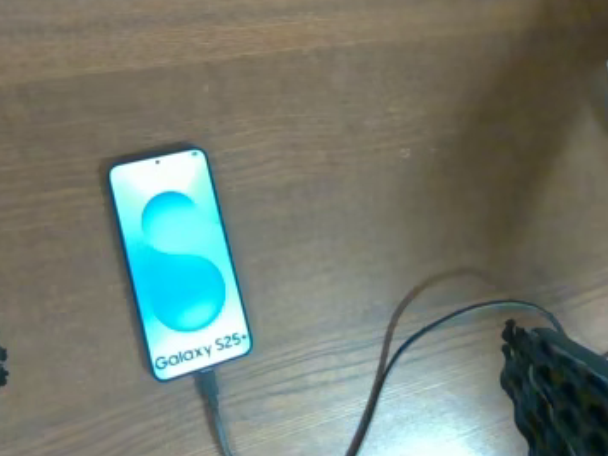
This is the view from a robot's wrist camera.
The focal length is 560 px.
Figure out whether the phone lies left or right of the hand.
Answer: left
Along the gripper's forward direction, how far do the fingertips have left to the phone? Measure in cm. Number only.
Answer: 24.5
